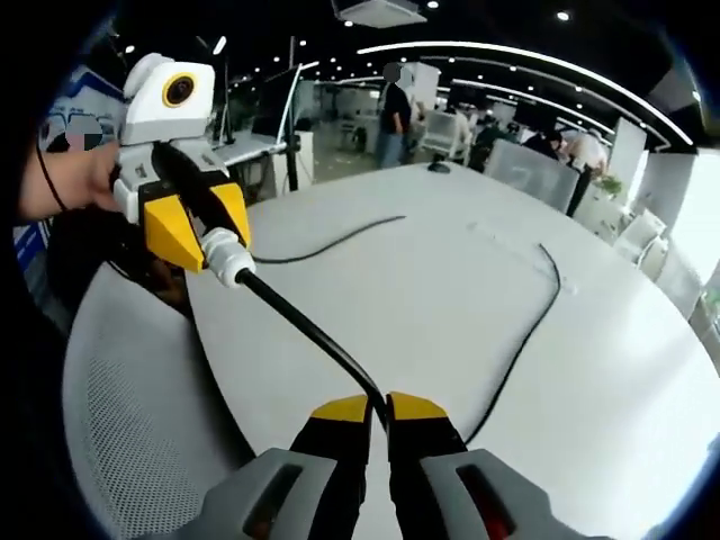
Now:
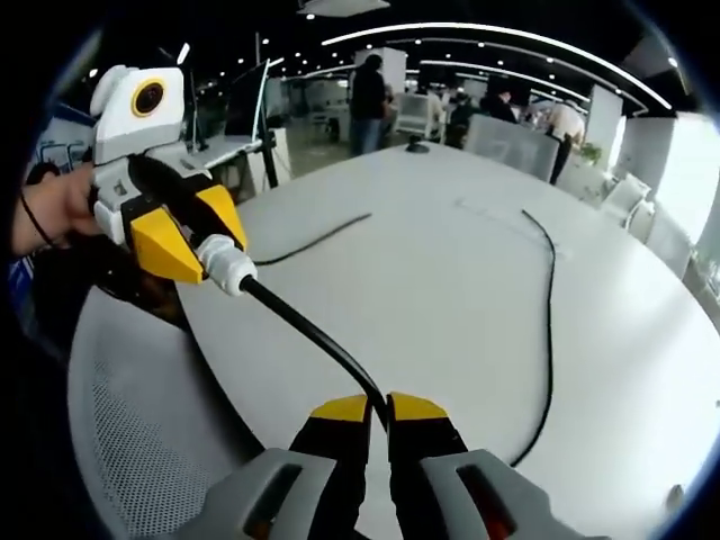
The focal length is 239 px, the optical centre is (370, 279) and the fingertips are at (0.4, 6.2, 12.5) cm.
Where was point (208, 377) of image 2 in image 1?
[205, 368]
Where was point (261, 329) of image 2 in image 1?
[261, 327]
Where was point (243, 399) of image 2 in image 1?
[237, 398]
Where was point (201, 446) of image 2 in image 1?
[195, 444]
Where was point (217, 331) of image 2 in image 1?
[219, 323]
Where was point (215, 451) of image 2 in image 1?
[208, 453]
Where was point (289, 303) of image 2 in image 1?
[292, 304]
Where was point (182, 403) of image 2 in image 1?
[177, 389]
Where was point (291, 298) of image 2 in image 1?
[295, 300]
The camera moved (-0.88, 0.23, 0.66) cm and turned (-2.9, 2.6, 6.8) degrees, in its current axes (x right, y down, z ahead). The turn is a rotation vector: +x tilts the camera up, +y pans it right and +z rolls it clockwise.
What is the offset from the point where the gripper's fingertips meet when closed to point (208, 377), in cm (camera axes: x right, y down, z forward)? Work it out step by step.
In image 1: (205, 368)
Lens distortion: too large to triangulate
Depth by eye ≈ 24.7 cm
Right of the camera ≈ -21.8 cm
Down from the camera ≈ 13.1 cm
Offset = (right, down, depth) − fingertips = (-21.8, 13.1, 24.7) − (0.4, 6.2, 12.5) = (-22.2, 6.9, 12.2) cm
Between the fingers? no
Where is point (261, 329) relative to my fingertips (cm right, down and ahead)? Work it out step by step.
In image 1: (261, 327)
Lens distortion: small
Without the rotation = (261, 327) rotated by (2.9, -2.6, -6.8) degrees = (255, 329)
Disparity in x = 255 − 261 = -6 px, too small to triangulate
Depth by eye ≈ 28.6 cm
Right of the camera ≈ -14.3 cm
Down from the camera ≈ 6.5 cm
Offset = (right, down, depth) − fingertips = (-14.3, 6.5, 28.6) − (0.4, 6.2, 12.5) = (-14.7, 0.3, 16.1) cm
Between the fingers? no
